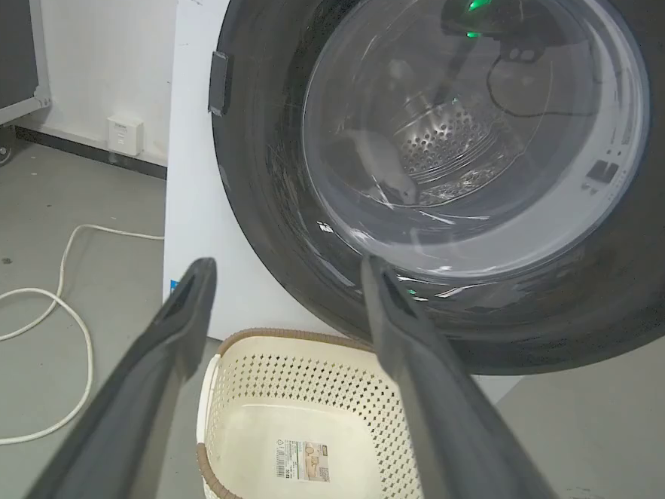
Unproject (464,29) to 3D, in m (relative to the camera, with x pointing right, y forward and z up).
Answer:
(0.136, 0.387, 0.228)

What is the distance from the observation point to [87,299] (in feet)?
2.201

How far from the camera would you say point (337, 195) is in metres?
0.488

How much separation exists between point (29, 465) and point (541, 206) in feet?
2.422

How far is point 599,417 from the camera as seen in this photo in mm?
819

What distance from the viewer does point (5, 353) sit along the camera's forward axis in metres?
0.541

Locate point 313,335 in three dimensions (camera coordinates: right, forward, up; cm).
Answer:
(-3.0, 56.2, -13.1)

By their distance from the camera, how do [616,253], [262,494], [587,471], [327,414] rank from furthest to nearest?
1. [587,471]
2. [327,414]
3. [262,494]
4. [616,253]

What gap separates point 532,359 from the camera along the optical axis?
41.5cm

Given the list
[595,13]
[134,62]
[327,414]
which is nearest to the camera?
[595,13]

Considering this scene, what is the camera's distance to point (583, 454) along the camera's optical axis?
0.731 m

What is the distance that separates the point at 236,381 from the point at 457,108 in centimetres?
49.6

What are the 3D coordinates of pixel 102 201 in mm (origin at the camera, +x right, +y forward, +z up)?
(-623, 928, 128)

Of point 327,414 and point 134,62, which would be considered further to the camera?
point 134,62

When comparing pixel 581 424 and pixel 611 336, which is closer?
pixel 611 336

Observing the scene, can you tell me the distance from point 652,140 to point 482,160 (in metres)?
0.159

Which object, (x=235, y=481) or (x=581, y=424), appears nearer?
(x=235, y=481)

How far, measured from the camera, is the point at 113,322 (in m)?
0.647

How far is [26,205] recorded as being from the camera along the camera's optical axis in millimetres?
837

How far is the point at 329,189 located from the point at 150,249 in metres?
0.556

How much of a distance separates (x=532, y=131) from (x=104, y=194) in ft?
3.310

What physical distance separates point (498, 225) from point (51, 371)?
0.701m

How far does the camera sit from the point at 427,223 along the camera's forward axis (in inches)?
19.95
